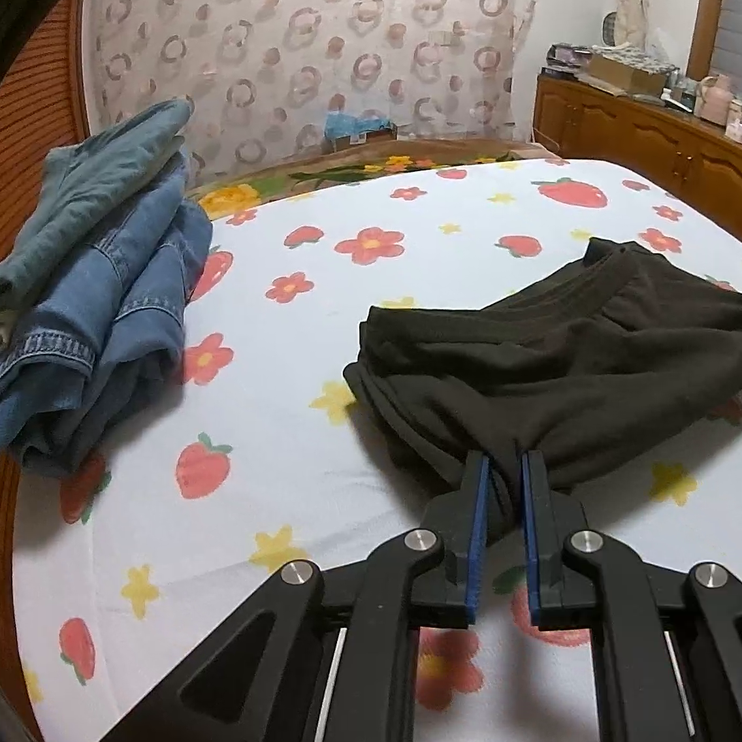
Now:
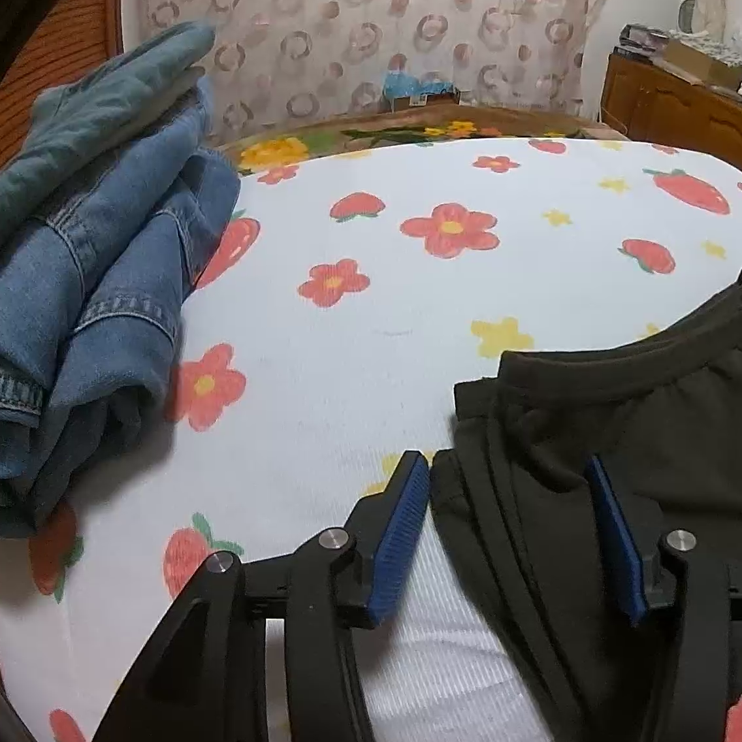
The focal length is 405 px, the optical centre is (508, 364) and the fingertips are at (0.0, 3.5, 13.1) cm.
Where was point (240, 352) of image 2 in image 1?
[228, 336]
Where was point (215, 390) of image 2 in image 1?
[212, 360]
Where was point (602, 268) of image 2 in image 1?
[482, 260]
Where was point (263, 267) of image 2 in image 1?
[238, 283]
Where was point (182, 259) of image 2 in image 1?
[182, 278]
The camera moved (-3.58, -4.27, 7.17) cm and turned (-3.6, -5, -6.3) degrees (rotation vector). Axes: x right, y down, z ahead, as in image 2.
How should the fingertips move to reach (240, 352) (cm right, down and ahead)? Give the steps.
In image 1: (228, 336)
Lens distortion: too large to triangulate
Depth by eye ≈ 14.2 cm
Right of the camera ≈ -11.2 cm
Down from the camera ≈ -0.5 cm
Offset = (right, down, depth) - fingertips = (-11.2, -0.5, 14.2) - (0.0, 3.5, 13.1) = (-11.2, -4.0, 1.1) cm
Would the fingertips close on that exact spot? no
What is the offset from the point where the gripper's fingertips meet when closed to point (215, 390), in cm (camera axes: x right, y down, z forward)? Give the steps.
In image 1: (212, 360)
Lens distortion: too large to triangulate
Depth by eye ≈ 12.9 cm
Right of the camera ≈ -11.6 cm
Down from the camera ≈ 1.0 cm
Offset = (right, down, depth) - fingertips = (-11.6, 1.0, 12.9) - (0.0, 3.5, 13.1) = (-11.6, -2.5, -0.2) cm
Would the fingertips close on that exact spot? no
